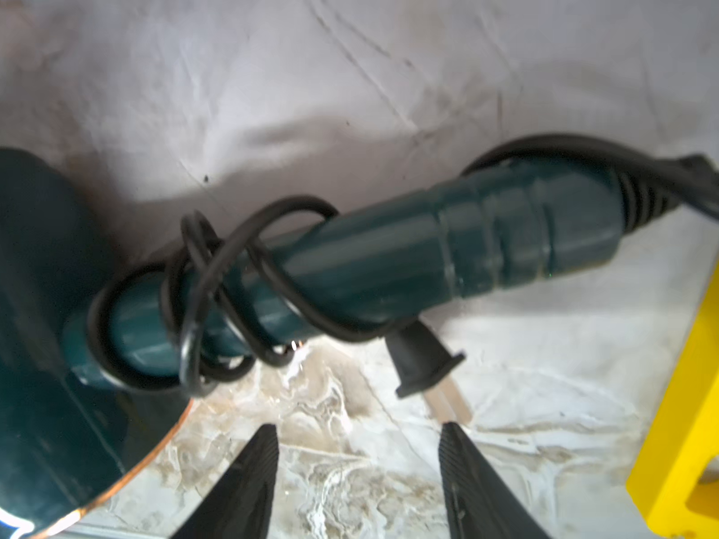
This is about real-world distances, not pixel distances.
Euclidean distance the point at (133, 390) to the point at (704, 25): 18 centimetres
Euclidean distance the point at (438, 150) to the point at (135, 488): 29 centimetres
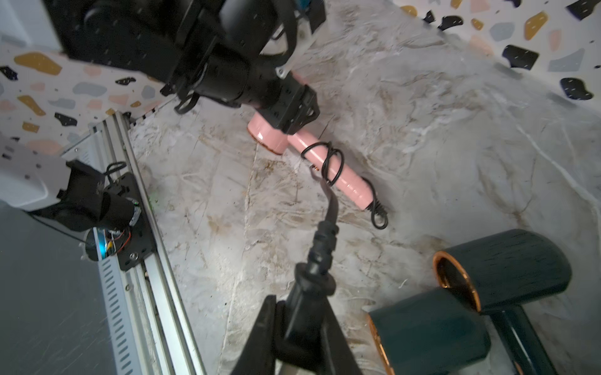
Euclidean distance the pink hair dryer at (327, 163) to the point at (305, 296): 27 centimetres
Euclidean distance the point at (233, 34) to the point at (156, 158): 41 centimetres
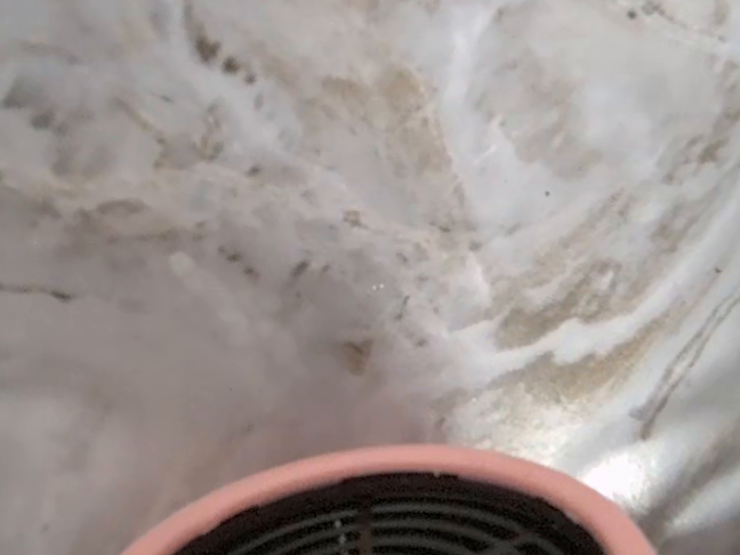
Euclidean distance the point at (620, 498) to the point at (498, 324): 4 centimetres
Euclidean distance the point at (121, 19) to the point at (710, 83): 9 centimetres
